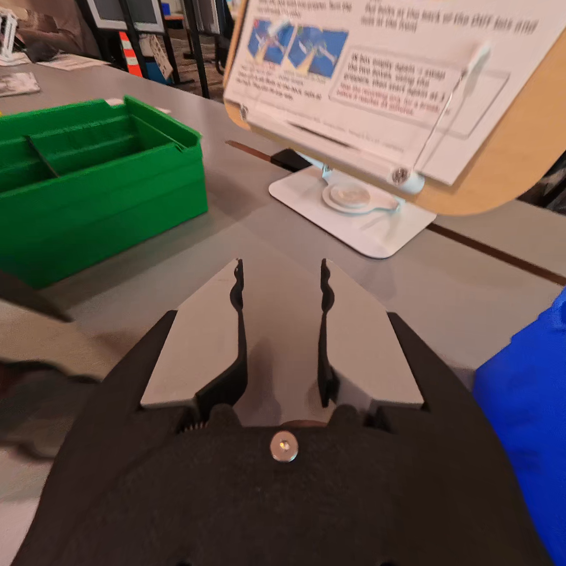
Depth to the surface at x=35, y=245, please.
22.5 centimetres
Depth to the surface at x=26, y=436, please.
17.2 centimetres
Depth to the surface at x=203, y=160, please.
45.5 centimetres
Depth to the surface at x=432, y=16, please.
17.5 centimetres
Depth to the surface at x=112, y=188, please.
24.0 centimetres
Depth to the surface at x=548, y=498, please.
9.4 centimetres
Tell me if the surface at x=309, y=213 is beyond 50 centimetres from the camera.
Nope
